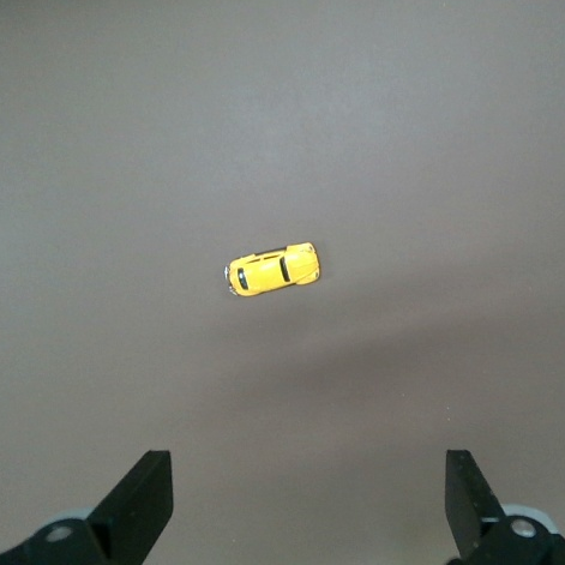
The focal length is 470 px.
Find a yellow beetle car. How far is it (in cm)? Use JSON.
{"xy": [270, 270], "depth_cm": 53.1}
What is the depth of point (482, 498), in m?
0.117
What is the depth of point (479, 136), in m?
0.537
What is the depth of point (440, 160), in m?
0.542
